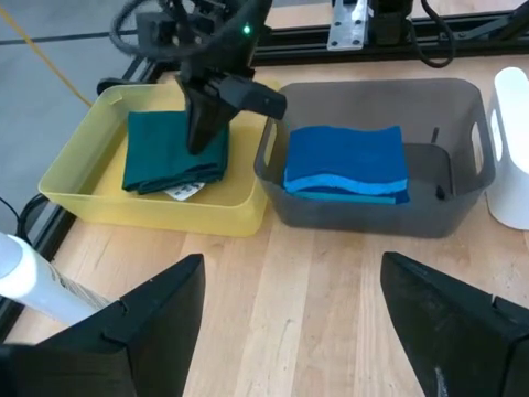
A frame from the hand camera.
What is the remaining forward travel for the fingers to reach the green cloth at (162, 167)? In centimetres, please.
31.0 cm.
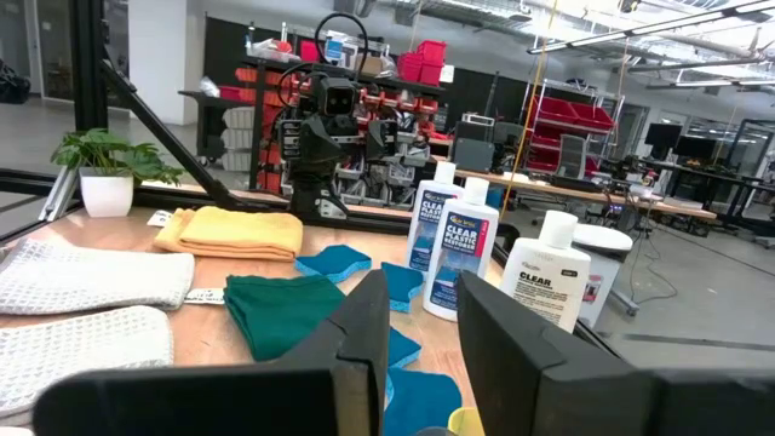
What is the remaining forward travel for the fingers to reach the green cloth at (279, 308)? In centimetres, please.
26.1 cm.
